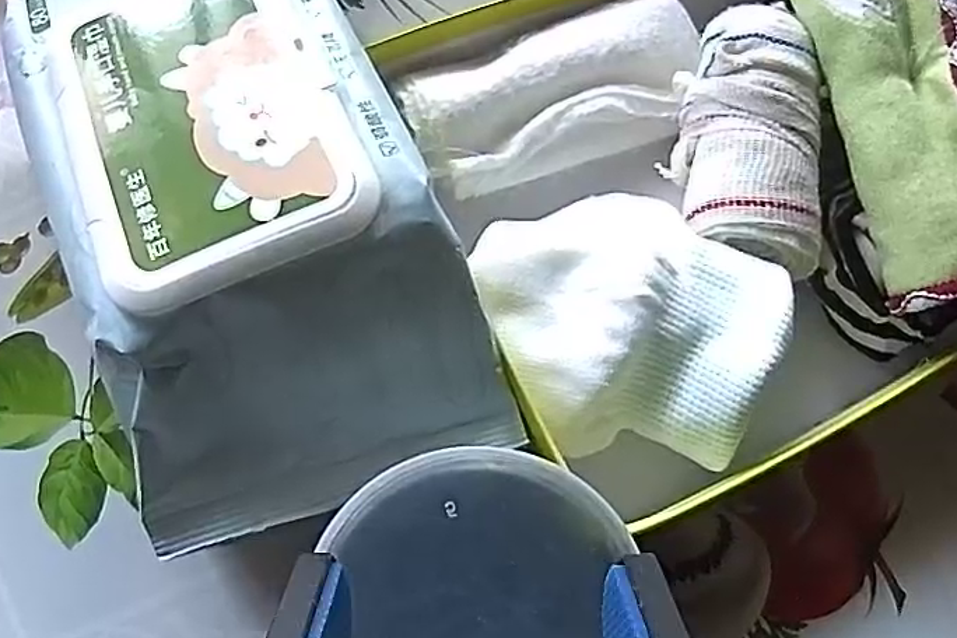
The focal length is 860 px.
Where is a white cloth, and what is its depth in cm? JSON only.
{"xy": [626, 322], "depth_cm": 20.7}
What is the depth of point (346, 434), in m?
0.201
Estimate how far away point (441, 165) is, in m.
0.237
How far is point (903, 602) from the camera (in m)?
0.230
